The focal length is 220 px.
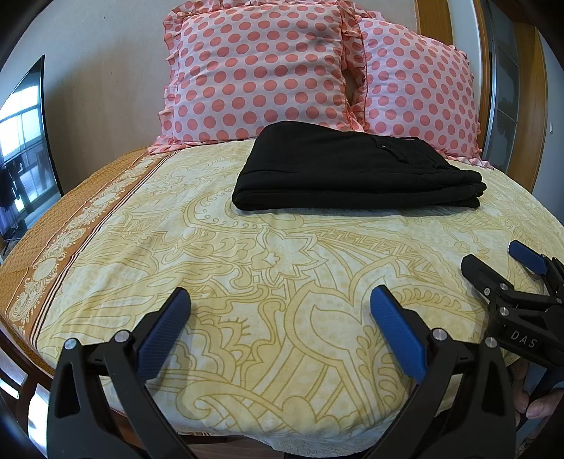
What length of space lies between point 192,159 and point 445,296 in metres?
0.384

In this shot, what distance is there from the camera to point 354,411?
0.065 metres

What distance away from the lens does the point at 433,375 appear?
1.74 inches

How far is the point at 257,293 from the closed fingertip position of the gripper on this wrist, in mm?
16

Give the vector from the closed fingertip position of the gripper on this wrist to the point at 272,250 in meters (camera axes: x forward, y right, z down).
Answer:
(0.022, -0.006, -0.022)

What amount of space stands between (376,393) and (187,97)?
1.830ft

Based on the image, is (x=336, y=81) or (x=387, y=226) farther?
(x=336, y=81)

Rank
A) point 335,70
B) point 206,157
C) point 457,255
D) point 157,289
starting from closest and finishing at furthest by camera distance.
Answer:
point 157,289 < point 457,255 < point 206,157 < point 335,70

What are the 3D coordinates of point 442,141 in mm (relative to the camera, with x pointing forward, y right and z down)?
(404, 412, -230)

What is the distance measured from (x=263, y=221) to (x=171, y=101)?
1.674 feet

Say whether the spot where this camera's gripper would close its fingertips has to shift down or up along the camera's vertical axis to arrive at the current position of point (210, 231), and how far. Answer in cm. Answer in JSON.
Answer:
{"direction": "up", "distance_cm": 3.5}

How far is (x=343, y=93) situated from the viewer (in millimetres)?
427

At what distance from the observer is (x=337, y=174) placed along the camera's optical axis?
186 millimetres

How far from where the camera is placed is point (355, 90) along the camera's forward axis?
47.9cm

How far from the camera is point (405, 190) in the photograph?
185mm

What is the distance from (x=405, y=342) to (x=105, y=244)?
0.762 ft

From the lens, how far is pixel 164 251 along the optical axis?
5.89 inches

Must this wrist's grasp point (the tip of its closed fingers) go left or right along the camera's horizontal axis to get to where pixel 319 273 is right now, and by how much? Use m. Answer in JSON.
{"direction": "right", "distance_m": 0.024}

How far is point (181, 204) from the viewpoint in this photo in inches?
8.16

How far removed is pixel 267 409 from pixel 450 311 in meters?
0.120

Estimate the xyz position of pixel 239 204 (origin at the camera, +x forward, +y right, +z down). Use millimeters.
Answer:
(191, -38, -24)

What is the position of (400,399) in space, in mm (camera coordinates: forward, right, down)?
(66, 55, 77)

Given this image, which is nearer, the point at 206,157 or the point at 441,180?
the point at 441,180

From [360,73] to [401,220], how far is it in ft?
1.637

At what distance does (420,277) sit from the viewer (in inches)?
4.87

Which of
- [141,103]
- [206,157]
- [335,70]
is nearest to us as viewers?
[206,157]

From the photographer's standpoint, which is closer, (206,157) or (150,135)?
(206,157)
